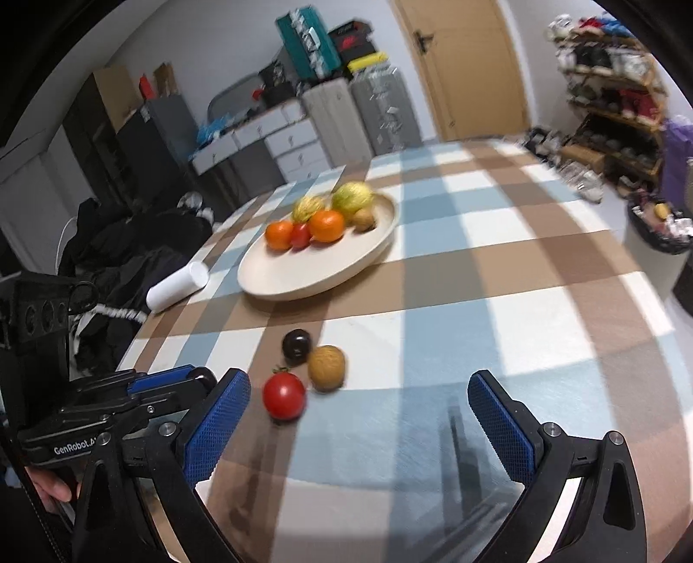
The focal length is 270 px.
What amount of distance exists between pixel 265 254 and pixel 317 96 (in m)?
1.57

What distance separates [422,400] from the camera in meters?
0.15

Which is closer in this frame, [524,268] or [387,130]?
[524,268]

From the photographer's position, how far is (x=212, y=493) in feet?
0.44

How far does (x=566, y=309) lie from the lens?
0.15 m

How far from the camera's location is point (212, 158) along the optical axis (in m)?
1.54

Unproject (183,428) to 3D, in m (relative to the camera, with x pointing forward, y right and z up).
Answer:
(0.065, -0.057, -0.042)

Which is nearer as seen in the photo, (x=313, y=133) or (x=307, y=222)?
(x=307, y=222)

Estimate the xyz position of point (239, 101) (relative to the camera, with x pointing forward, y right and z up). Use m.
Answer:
(1.589, -0.998, 1.654)

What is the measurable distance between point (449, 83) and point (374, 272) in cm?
223.9

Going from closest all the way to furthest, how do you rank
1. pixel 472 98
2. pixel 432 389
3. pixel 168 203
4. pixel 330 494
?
pixel 330 494 < pixel 432 389 < pixel 472 98 < pixel 168 203

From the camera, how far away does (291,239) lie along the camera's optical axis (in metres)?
0.32

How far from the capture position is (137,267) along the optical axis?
1.835ft

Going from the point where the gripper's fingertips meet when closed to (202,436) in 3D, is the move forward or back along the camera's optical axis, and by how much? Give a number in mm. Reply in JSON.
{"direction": "back", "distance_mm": 63}

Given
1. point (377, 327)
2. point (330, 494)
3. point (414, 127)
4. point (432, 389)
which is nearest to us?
point (330, 494)

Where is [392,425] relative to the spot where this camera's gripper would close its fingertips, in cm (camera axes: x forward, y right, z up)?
(1.3, 1.8, -3.6)

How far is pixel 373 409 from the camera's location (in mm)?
154

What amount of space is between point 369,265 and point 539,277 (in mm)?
157

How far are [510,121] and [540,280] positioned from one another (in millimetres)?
2448

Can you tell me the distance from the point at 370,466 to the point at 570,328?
0.15 meters

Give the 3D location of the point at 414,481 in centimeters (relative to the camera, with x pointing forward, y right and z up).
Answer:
(11.4, 2.9, -9.5)

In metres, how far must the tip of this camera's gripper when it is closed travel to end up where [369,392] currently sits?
0.04

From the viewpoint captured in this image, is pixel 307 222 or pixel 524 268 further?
pixel 307 222

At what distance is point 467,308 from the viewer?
18.2 cm

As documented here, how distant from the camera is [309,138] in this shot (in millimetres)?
1515

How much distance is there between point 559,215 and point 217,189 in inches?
95.15

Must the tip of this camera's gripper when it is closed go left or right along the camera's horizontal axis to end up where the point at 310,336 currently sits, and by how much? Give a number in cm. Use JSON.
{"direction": "left", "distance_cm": 3.7}
